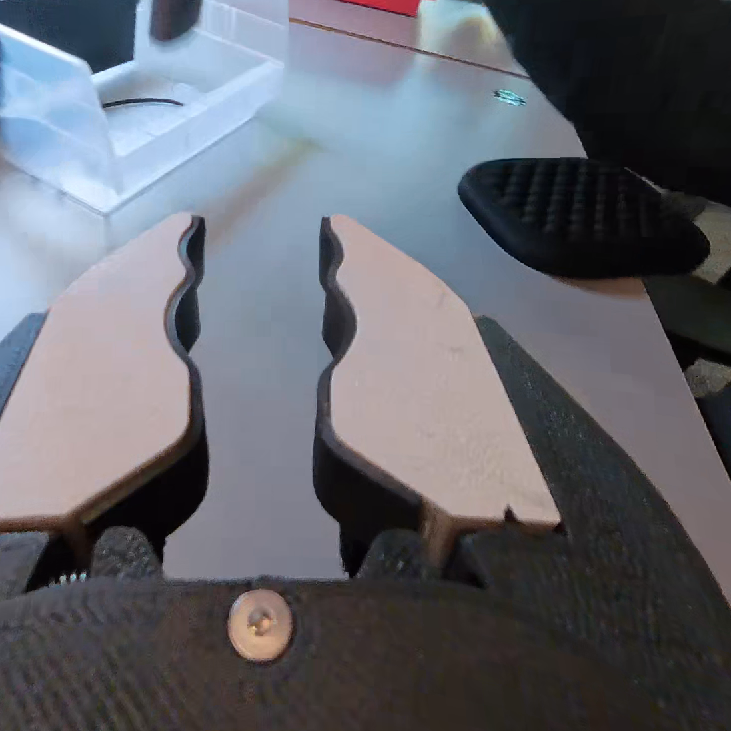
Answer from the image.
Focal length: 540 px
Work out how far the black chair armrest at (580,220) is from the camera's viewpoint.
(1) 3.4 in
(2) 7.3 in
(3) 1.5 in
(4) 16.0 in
4
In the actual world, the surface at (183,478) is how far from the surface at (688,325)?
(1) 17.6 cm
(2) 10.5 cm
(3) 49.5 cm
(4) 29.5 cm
3
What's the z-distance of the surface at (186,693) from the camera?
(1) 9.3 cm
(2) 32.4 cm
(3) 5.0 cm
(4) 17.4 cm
3
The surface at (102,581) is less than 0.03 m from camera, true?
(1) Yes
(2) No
2
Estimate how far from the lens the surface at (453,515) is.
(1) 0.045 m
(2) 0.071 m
2
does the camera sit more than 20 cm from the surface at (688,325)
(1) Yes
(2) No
1
